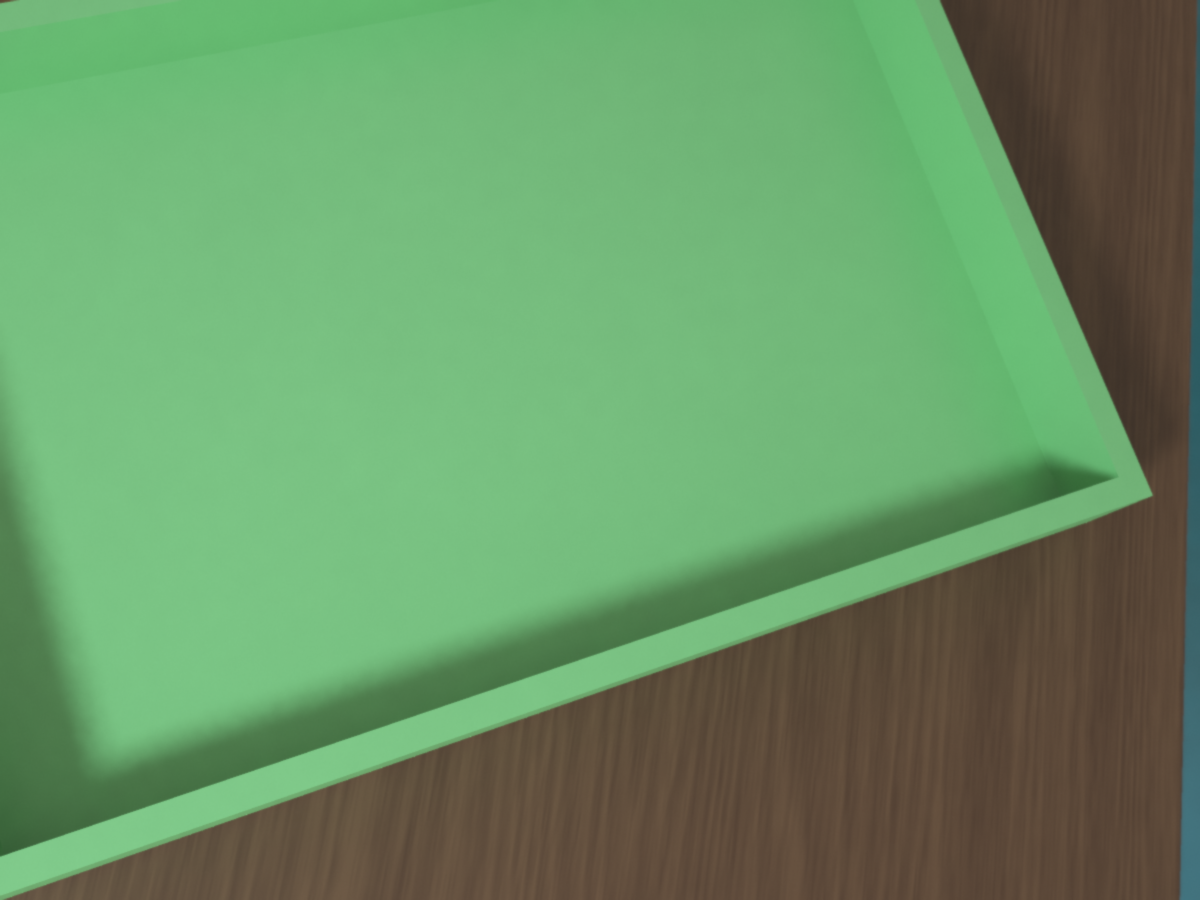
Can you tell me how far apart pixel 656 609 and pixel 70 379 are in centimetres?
15.3

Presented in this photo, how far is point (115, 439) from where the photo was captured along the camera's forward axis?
0.346m

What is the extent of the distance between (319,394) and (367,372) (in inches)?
0.52

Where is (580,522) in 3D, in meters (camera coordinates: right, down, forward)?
(-0.005, 0.018, 0.367)

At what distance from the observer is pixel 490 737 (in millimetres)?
352

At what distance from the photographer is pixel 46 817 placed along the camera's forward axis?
1.051 feet

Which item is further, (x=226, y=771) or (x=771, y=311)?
(x=771, y=311)

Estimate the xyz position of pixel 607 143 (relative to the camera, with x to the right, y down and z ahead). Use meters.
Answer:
(0.002, -0.084, 0.398)

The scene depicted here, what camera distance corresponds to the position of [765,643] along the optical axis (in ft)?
1.228

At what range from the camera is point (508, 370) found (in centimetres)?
37.3

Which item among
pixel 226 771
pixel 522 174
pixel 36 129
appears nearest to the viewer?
pixel 226 771

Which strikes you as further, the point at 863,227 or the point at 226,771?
the point at 863,227

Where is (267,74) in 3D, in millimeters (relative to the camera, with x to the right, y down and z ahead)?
(-87, -98, 380)

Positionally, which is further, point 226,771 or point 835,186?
point 835,186

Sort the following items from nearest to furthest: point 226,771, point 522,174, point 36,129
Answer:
point 226,771 → point 36,129 → point 522,174

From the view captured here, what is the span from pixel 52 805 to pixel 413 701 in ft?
0.271

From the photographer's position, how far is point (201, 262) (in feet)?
1.189

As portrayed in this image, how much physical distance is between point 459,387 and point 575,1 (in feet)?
0.393

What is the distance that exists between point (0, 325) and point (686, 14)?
0.669 feet

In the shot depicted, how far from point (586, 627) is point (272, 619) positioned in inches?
2.99

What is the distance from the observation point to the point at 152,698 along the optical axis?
33.2 centimetres

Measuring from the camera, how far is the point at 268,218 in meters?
0.370

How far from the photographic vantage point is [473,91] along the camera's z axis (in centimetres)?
39.3
